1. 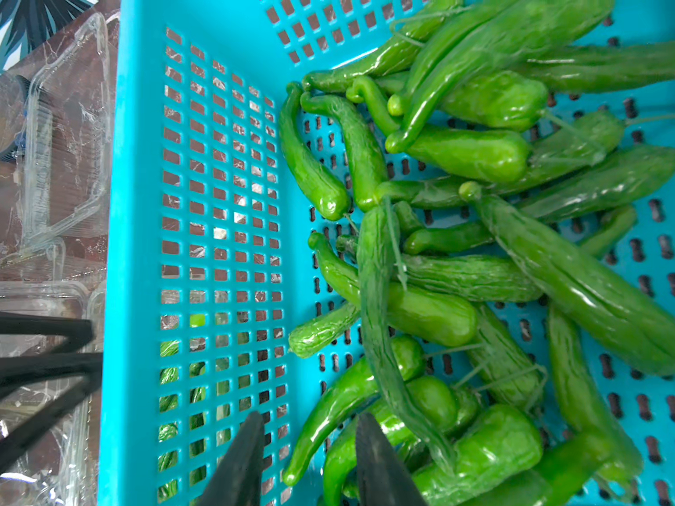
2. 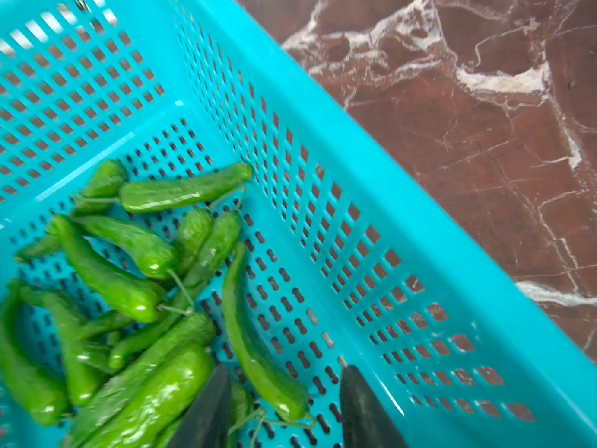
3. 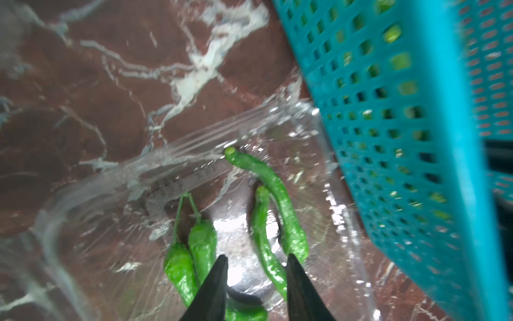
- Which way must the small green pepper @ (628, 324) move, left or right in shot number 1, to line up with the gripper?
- left
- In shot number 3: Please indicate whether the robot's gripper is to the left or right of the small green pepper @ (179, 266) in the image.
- right
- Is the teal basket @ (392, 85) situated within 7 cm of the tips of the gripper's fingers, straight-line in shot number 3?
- nope
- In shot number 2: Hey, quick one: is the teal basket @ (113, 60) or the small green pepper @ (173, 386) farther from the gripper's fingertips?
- the teal basket
